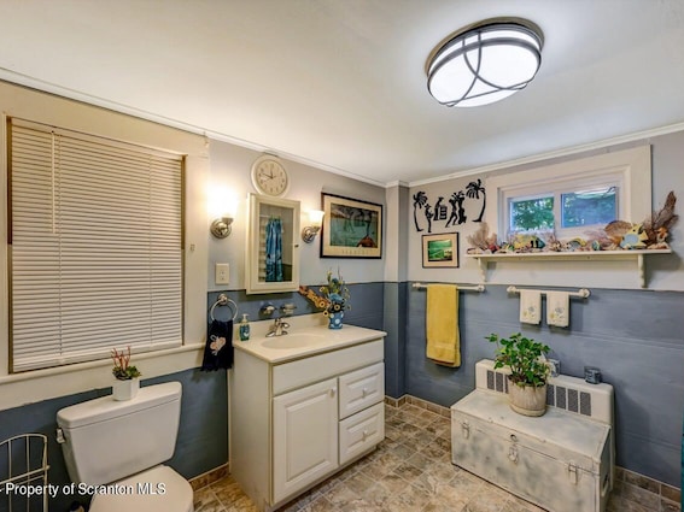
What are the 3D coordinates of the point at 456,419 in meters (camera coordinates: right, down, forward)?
(0.79, 1.13, 2.12)

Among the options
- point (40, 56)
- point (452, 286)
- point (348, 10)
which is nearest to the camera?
point (348, 10)

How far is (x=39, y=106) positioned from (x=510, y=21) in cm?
202

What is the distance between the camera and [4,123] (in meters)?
1.35

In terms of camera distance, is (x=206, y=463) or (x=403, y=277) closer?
(x=206, y=463)

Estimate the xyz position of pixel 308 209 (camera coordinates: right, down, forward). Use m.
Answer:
(-0.28, -0.39, 2.51)

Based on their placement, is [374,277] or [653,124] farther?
[374,277]

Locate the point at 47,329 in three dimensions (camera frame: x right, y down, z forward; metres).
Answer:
(-1.39, 0.35, 1.45)

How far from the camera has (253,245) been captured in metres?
2.10

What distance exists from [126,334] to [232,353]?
601 millimetres

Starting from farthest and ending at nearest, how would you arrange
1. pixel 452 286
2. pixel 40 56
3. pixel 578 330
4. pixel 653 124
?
pixel 452 286 → pixel 578 330 → pixel 653 124 → pixel 40 56

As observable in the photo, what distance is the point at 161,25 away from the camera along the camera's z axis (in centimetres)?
107

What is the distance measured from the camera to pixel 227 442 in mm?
2024

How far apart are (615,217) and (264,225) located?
2.40m

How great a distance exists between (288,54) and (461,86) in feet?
2.33

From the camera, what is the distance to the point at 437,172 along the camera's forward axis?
279cm

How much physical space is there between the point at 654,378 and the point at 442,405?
4.94 feet

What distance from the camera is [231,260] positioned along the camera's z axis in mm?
2058

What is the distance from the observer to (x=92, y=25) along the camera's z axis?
107cm

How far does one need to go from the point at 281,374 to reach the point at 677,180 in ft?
8.49

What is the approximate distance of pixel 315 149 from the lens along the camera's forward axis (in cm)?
225

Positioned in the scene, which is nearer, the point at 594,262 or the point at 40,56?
the point at 40,56

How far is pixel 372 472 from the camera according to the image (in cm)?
206
